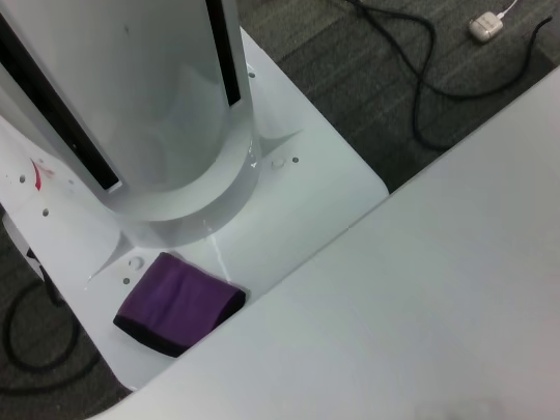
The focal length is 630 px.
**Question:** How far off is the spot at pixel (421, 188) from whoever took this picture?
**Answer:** About 243 millimeters

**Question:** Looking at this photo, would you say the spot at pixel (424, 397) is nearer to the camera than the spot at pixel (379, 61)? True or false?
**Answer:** True

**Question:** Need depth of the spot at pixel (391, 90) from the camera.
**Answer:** About 1127 millimeters

